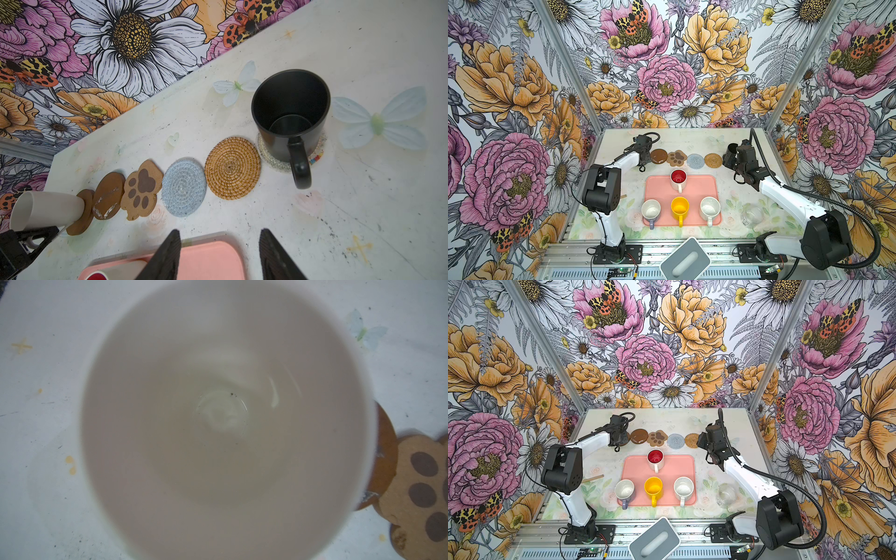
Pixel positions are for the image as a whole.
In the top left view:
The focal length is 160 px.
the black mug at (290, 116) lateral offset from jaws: right: 12 centimeters
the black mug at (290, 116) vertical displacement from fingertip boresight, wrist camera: up: 2 centimeters
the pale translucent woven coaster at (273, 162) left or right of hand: right
